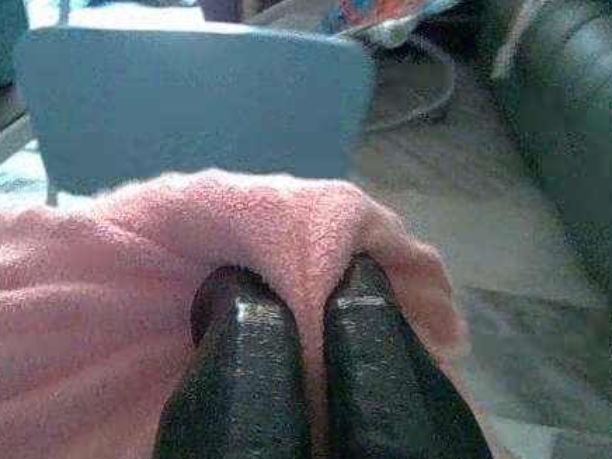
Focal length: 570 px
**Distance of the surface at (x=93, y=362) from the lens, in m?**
0.098 m

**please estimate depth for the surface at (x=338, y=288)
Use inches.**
3.1 in

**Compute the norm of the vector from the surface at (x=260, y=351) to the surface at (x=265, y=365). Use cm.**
0.2 cm

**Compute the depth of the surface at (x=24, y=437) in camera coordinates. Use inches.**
3.4 in

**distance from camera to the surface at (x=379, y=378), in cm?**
6.4 cm

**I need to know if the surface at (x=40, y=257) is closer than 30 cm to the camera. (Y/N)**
Y

